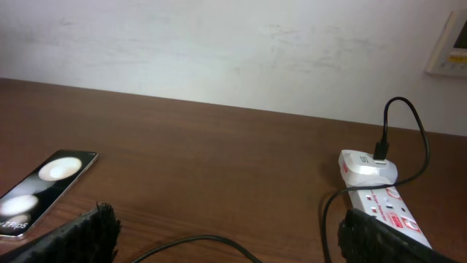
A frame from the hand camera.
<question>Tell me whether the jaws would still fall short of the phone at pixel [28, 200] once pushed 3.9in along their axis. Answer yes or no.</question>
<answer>Yes</answer>
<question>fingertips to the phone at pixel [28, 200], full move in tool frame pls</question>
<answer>Left: 0.270m, down: 0.142m, forward: 0.170m</answer>
